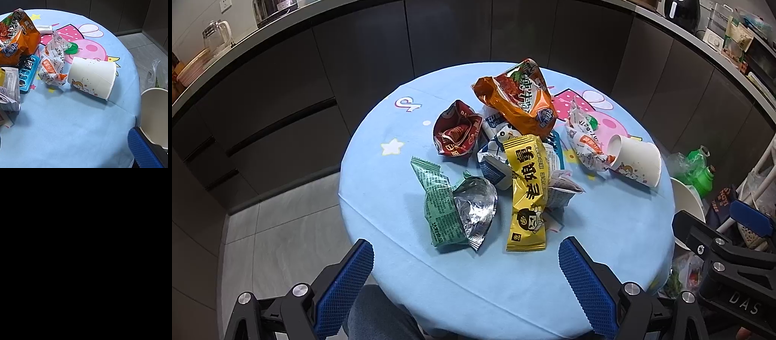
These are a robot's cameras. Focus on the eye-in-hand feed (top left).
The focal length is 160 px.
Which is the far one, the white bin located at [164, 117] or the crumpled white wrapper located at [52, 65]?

the white bin

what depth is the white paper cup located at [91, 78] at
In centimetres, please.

26.2 centimetres

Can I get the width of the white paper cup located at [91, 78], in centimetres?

7.9 centimetres

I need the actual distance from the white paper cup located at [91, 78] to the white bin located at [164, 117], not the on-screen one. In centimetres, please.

37.9 centimetres

